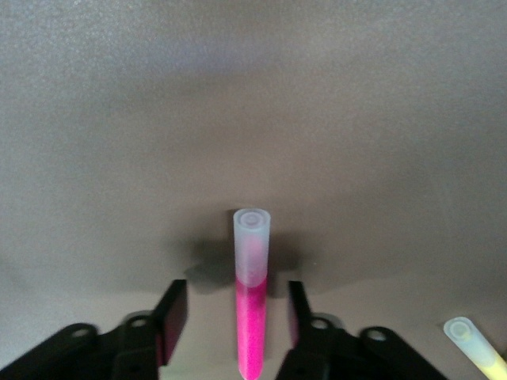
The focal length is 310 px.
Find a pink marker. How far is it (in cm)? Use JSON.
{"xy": [250, 221], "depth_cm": 13.1}
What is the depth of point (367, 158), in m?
0.119
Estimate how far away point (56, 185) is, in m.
0.130
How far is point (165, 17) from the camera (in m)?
0.093
